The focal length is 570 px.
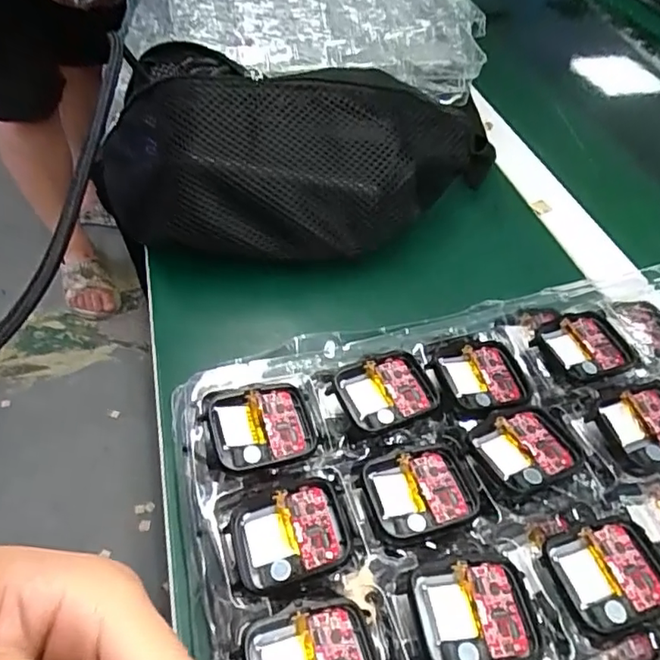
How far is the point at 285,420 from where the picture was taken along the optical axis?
0.247 meters

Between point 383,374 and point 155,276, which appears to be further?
point 155,276

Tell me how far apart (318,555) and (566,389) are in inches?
5.61

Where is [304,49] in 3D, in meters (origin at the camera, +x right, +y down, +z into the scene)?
(-0.022, -0.244, 0.492)

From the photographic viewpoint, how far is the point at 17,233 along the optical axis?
52.97 inches

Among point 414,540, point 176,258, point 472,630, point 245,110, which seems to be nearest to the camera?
point 472,630

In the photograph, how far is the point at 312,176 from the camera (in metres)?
0.352

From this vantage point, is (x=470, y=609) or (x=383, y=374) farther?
(x=383, y=374)

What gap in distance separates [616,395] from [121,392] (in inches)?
41.43

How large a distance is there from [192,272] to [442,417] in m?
0.210

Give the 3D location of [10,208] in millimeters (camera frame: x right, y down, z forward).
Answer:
(-752, -285, 1334)

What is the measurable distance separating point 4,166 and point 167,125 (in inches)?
46.65

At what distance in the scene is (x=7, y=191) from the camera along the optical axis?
1327 mm

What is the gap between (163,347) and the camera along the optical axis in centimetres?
36.8

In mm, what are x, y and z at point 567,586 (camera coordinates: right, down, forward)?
(89, 96, 212)

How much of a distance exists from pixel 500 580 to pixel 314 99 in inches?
11.27

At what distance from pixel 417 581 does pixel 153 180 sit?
0.290 metres

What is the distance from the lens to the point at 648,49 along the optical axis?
0.791m

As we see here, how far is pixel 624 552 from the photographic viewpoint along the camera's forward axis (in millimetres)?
220

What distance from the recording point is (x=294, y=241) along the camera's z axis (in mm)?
370

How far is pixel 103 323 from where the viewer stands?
122.5 cm

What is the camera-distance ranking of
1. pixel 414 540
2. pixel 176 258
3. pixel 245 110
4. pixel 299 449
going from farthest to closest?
1. pixel 176 258
2. pixel 245 110
3. pixel 299 449
4. pixel 414 540

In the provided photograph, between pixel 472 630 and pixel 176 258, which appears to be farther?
pixel 176 258
